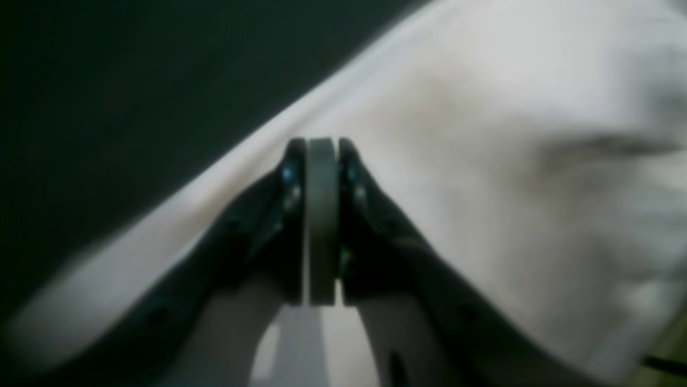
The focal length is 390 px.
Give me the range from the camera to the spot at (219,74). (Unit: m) That's 0.159 metres.
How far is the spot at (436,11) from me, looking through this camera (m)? It's 0.198 metres away.
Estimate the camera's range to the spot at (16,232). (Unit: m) It's about 0.132 metres away.
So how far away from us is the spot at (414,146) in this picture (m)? 0.183 metres from the camera.
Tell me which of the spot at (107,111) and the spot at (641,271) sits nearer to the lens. That would be the spot at (107,111).
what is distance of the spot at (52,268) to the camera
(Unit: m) 0.134 metres or so.
